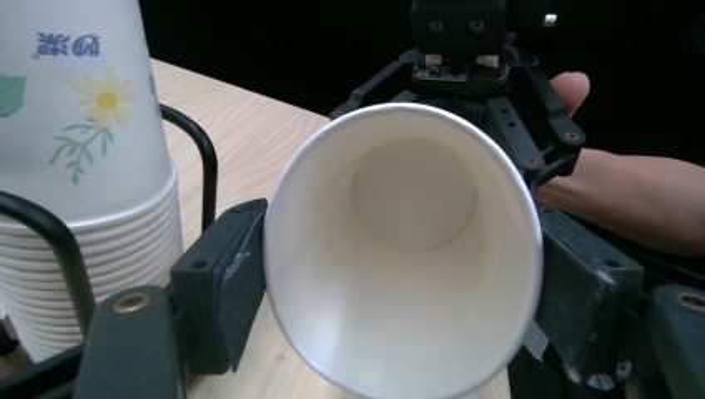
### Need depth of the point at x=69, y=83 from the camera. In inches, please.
It's roughly 4.1 in from the lens.

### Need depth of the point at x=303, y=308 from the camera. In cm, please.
Approximately 9.1 cm.

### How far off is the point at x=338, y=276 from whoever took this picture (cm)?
10.4 cm, roughly.

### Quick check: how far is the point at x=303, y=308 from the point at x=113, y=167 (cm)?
Best guess: 8.6 cm.

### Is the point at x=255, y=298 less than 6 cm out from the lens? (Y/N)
N

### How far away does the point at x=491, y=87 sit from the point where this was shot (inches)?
7.2 in, roughly.

